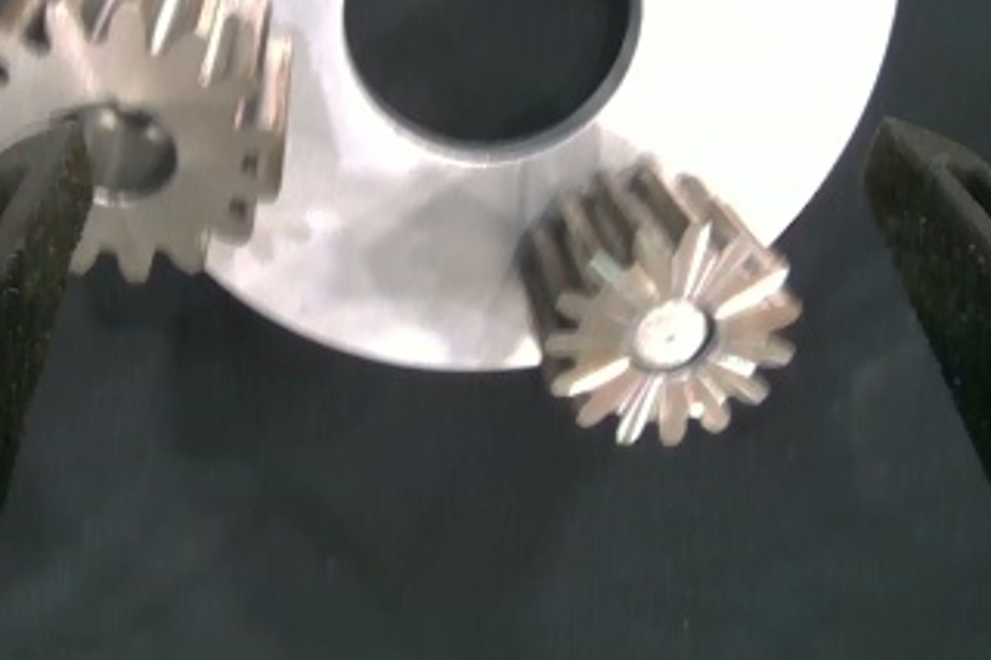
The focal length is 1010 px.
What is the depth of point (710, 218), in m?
0.165
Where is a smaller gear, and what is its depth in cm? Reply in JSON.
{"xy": [664, 305], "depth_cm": 16.4}
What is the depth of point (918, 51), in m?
0.183
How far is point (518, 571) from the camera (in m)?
0.229
